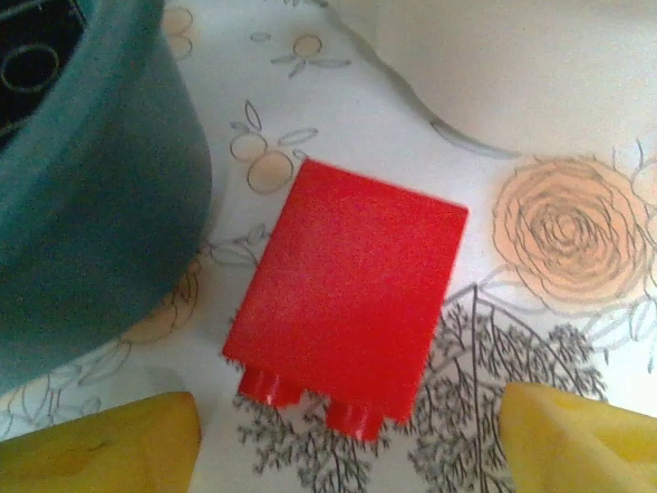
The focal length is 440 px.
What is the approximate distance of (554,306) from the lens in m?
0.10

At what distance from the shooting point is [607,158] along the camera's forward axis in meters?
0.11

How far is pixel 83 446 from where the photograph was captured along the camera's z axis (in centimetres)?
7.3

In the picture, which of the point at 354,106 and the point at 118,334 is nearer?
the point at 118,334

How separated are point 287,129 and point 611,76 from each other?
76mm

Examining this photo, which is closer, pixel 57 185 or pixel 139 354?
pixel 57 185

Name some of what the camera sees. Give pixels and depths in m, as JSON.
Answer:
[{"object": "red lego", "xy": [347, 299], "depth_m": 0.072}]

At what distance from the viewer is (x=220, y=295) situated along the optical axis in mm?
105

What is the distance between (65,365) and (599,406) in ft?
0.37

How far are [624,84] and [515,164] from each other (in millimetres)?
38

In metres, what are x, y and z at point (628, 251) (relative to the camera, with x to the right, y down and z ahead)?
(0.073, 0.001, 0.103)

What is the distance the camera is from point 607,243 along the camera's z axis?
104 mm

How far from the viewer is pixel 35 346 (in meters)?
0.07

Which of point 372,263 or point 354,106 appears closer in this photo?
point 372,263

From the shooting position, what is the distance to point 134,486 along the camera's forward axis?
0.228 feet

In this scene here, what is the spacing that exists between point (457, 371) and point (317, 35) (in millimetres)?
102

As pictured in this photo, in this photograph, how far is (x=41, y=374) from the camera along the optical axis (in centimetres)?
9.1

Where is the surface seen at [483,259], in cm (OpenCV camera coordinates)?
(3.8, 0.3, 10.5)
